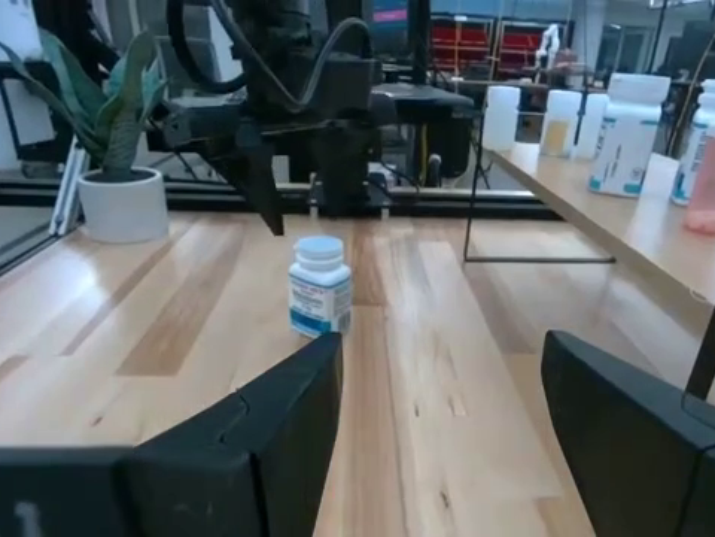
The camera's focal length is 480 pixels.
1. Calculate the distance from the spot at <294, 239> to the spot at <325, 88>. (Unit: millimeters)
343mm.
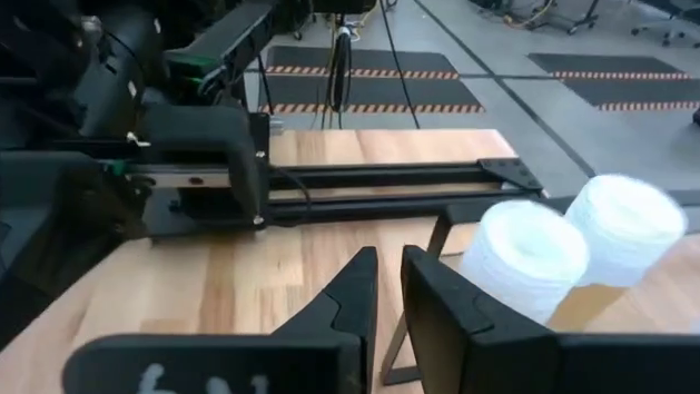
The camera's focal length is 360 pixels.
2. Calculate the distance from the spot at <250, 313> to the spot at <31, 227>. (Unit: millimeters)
204mm.
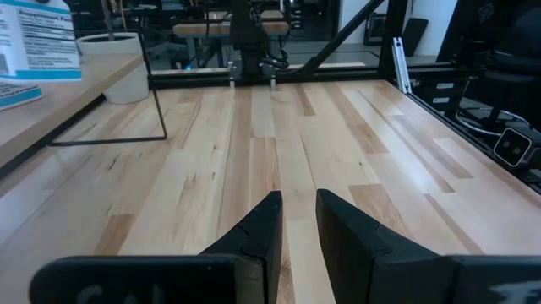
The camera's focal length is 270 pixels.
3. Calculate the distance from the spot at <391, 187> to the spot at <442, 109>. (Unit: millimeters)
584mm.
